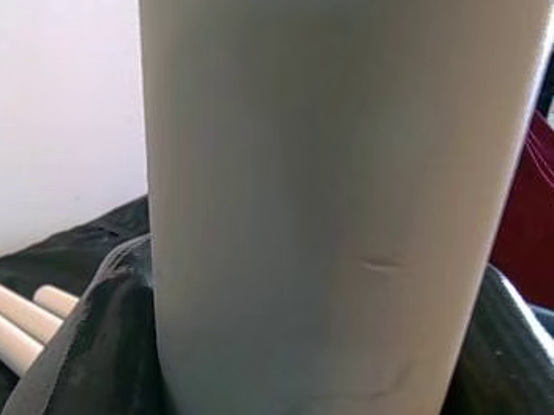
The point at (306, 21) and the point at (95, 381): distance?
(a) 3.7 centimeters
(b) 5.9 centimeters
(a)
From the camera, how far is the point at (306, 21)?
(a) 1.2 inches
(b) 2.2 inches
(b)
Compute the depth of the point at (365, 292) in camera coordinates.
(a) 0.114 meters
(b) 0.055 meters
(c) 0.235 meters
(b)
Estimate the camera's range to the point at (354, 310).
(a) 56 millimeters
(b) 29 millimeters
(a)
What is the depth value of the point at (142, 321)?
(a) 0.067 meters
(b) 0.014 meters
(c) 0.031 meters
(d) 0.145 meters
(a)
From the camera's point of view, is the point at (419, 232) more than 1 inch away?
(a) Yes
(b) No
(a)
